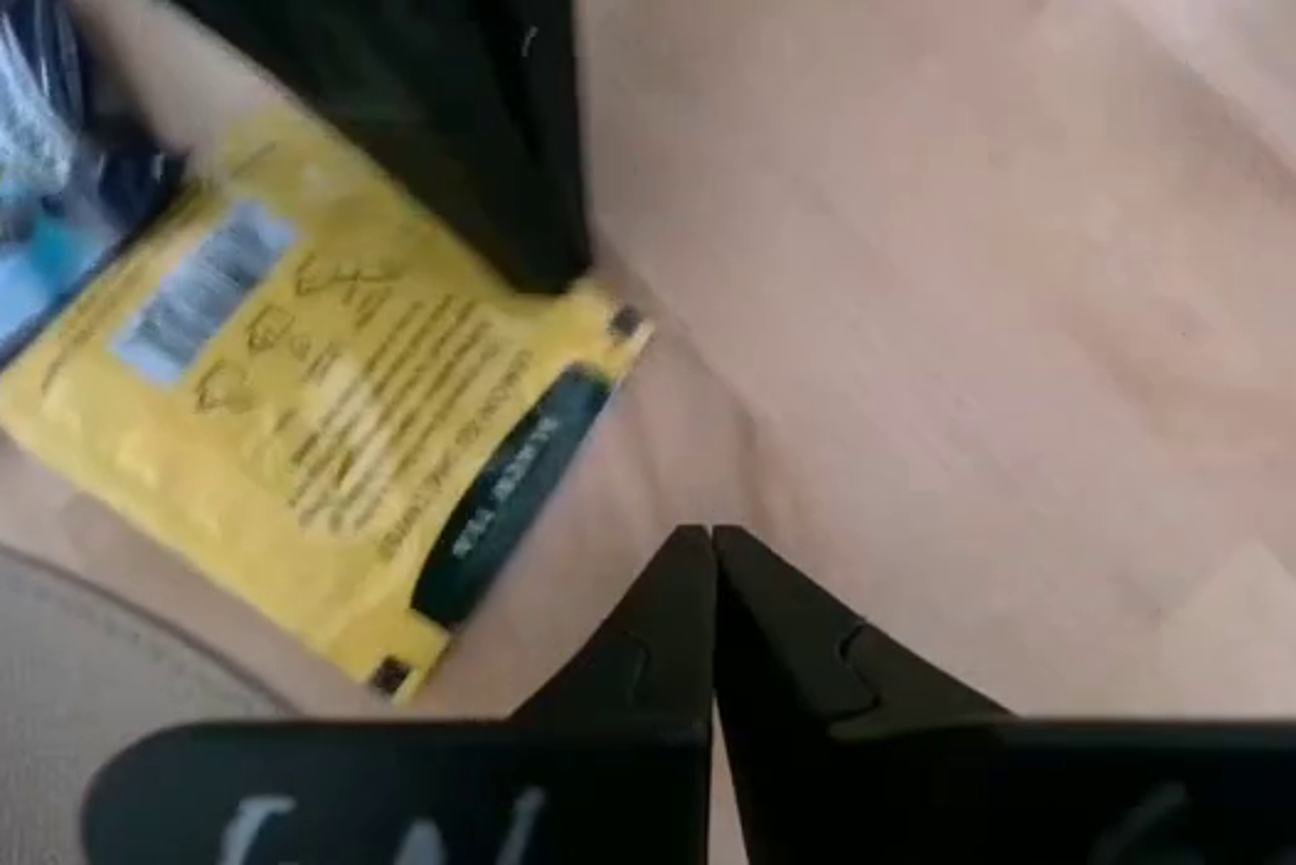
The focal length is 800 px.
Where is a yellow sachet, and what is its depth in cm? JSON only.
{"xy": [301, 388], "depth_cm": 11.8}
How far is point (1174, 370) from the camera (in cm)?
11.7
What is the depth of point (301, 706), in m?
0.110
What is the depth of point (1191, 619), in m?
0.108
